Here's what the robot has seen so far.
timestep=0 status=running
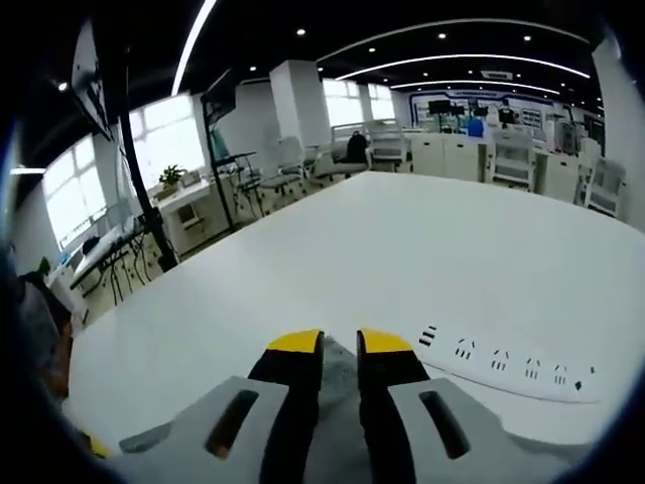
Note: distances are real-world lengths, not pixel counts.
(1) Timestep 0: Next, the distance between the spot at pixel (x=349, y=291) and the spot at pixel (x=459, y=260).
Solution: 168 mm
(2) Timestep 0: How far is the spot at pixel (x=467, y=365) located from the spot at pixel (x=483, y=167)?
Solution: 2385 mm
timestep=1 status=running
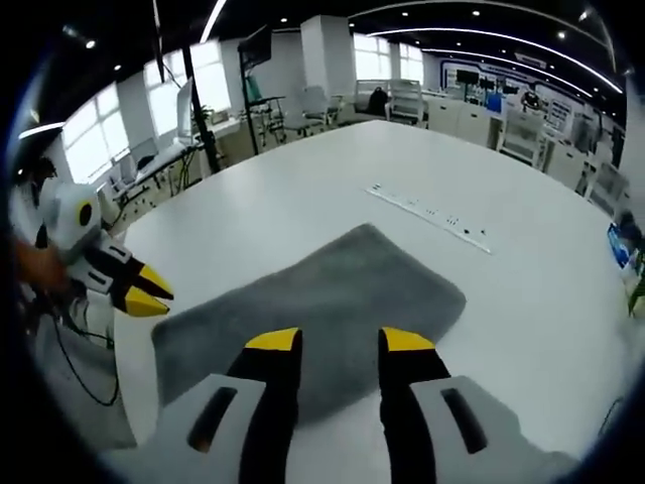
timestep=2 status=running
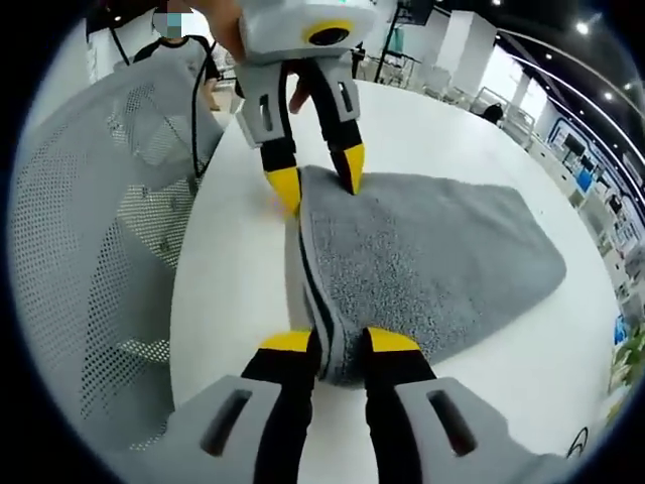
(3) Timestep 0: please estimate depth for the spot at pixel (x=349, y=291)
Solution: 268 mm
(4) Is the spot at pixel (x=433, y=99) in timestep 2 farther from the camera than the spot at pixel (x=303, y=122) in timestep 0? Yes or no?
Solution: no
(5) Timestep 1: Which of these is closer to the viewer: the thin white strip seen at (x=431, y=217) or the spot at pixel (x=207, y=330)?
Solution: the spot at pixel (x=207, y=330)
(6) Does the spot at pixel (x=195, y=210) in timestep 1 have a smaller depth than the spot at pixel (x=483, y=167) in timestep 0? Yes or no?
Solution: yes
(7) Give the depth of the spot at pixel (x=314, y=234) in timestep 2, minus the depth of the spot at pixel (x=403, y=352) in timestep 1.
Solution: 81 mm
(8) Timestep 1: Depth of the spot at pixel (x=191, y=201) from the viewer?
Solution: 497 mm
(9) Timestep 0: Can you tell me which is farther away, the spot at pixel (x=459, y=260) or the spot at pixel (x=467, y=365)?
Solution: the spot at pixel (x=459, y=260)
